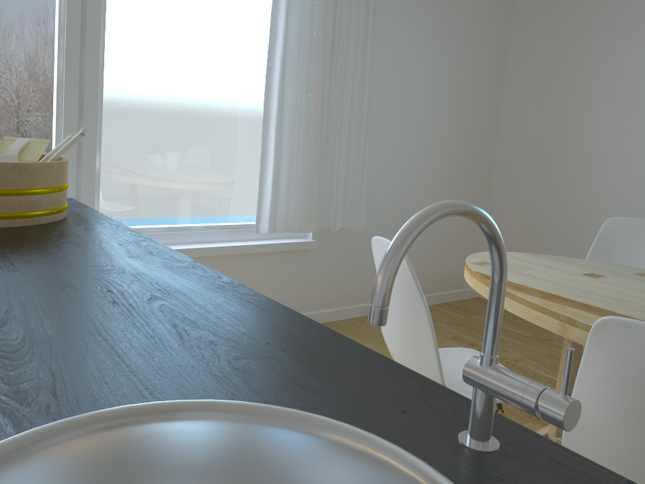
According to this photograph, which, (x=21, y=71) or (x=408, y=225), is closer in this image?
(x=408, y=225)

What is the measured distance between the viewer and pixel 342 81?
343 centimetres

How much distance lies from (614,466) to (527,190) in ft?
10.9

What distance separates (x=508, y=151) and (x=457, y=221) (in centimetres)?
66

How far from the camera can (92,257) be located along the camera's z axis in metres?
1.06

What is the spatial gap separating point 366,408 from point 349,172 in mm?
3093

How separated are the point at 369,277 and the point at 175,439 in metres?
3.49

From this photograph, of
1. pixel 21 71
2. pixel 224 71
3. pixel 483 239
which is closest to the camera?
pixel 21 71

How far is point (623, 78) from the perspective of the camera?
3772 mm

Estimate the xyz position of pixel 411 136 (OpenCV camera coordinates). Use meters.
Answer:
(0.60, -0.71, 3.98)

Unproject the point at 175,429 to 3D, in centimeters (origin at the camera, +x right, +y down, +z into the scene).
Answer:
(-13, 17, 54)

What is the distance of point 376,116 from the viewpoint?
375 centimetres

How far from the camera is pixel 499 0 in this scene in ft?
14.0

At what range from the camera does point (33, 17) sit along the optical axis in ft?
8.36

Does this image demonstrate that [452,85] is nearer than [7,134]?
No

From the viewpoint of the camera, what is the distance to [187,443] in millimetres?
542

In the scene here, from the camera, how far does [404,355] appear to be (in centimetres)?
183

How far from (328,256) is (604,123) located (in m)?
2.01

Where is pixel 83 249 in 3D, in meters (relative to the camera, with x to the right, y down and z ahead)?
(-0.45, 0.01, 1.11)

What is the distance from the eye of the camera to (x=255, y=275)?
3.43 m

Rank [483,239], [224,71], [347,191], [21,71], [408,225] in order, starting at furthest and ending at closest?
1. [483,239]
2. [347,191]
3. [224,71]
4. [21,71]
5. [408,225]

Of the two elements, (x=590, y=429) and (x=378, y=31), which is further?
(x=378, y=31)

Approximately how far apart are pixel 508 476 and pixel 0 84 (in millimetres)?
2701
